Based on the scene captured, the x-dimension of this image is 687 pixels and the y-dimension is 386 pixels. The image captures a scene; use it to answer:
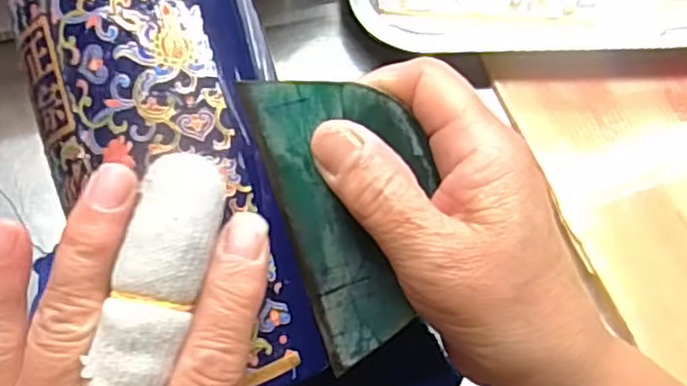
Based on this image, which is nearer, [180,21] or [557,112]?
[180,21]

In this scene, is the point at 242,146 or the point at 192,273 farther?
the point at 242,146

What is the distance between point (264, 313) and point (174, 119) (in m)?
0.07

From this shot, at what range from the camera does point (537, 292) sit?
0.20 m

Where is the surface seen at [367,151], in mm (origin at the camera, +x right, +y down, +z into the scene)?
(8, -13, 214)

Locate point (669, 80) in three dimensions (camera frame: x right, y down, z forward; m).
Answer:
(0.179, -0.062, 0.372)

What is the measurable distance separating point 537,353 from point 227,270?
0.10m

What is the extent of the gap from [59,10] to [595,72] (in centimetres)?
27.3

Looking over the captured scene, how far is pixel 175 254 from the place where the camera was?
18.4cm

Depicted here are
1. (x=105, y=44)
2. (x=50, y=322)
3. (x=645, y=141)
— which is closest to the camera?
(x=50, y=322)

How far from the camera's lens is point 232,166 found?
21.1 cm

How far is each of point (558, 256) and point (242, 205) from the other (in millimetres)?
100

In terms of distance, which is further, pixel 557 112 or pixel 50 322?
pixel 557 112

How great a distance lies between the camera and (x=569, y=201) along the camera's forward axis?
1.140 ft

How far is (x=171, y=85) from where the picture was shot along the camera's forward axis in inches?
8.16

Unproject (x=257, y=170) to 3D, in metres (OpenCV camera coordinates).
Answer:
(-0.028, -0.007, 0.216)

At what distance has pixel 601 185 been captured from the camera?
35.1cm

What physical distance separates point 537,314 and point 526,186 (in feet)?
0.13

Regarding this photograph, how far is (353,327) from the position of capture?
0.23m

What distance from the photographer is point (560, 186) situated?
35.0 cm

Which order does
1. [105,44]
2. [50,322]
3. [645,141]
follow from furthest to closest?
1. [645,141]
2. [105,44]
3. [50,322]

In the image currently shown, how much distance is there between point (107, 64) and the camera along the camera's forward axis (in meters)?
0.21

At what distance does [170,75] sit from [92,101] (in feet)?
0.08
